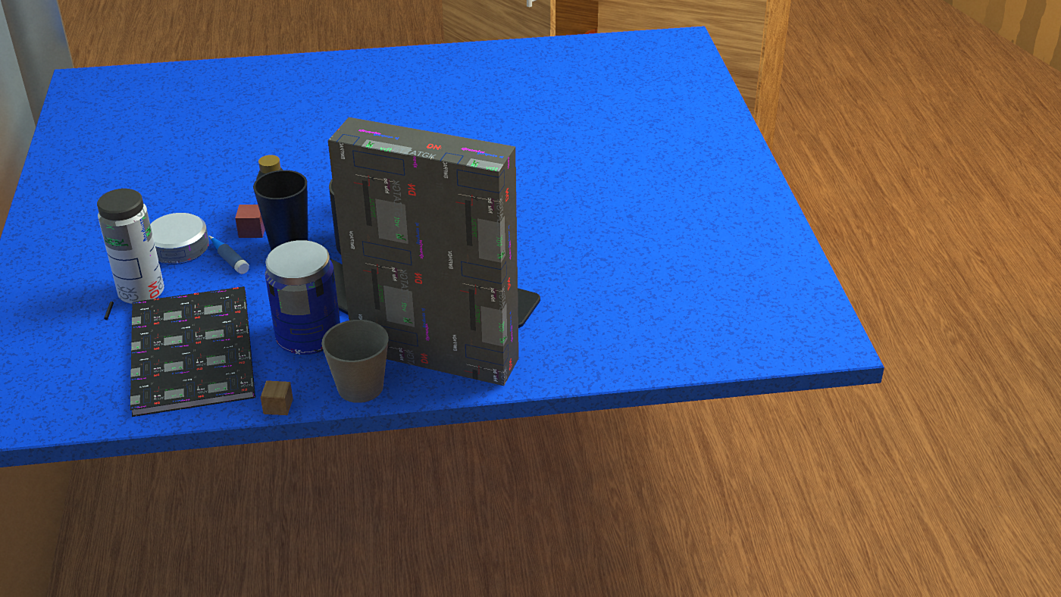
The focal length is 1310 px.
Does point (95, 554) lie beyond 1 metre of the camera?
Answer: Yes.
Is the can at (179, 238) nearer to the point the photo was taken from than point (466, 166)?
Answer: No.
Say the depth of the book at (190, 351). Answer in m. Leave out the unit.
Answer: 1.7
